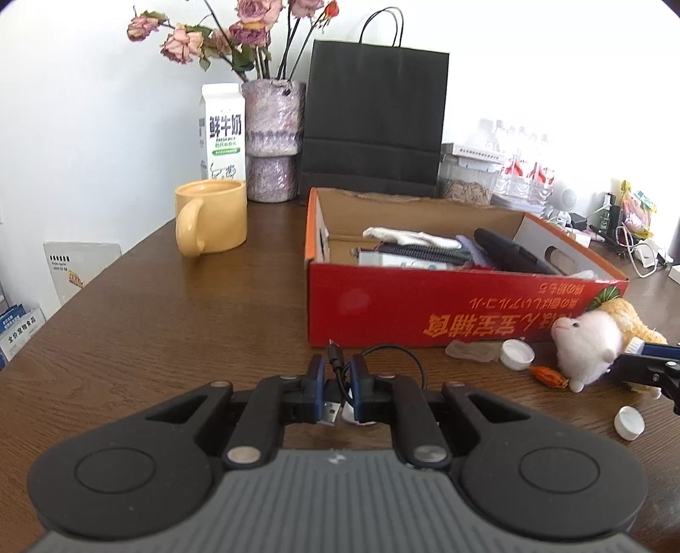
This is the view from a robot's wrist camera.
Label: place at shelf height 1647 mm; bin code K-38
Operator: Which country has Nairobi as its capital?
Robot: Kenya
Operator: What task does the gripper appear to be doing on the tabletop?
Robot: Handling a black cable
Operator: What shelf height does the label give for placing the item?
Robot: 1647 mm
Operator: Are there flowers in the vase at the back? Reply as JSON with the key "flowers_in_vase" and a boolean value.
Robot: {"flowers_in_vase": true}
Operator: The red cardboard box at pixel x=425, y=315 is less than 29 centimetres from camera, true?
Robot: yes
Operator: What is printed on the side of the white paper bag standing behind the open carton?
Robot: The bag is black, not white, and looks plain
